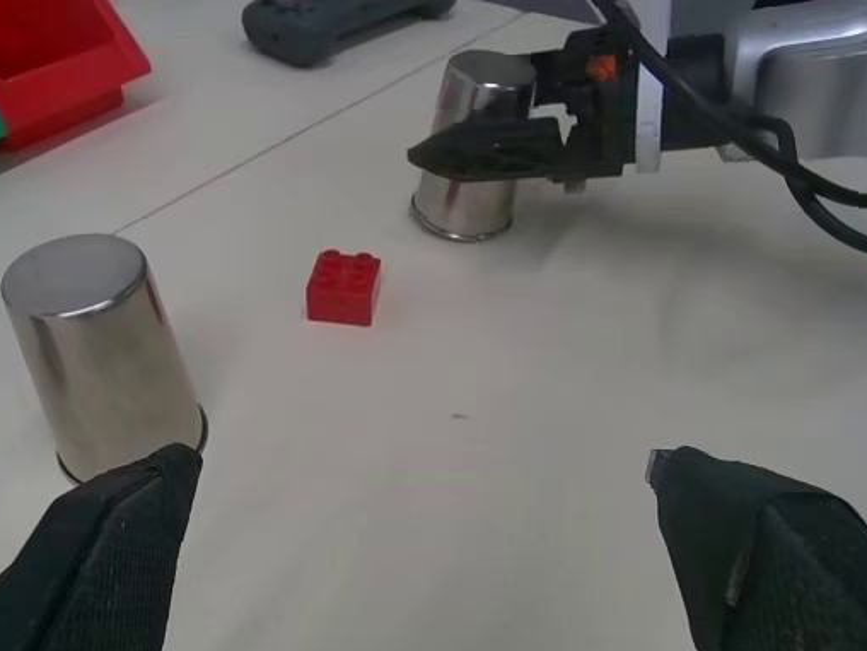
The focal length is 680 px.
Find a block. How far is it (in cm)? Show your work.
Location: (343, 286)
Edge pixels: (308, 284), (377, 291)
Span in pixels = √((377 − 308)² + (291 − 284)²) = 69 px
Real span ≈ 3.2 cm
Depth = focal length × real span / span in pixels = 680 × 3.2 / 69 = 31.5 cm
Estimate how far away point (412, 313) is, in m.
0.322
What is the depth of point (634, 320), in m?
0.319
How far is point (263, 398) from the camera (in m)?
0.283
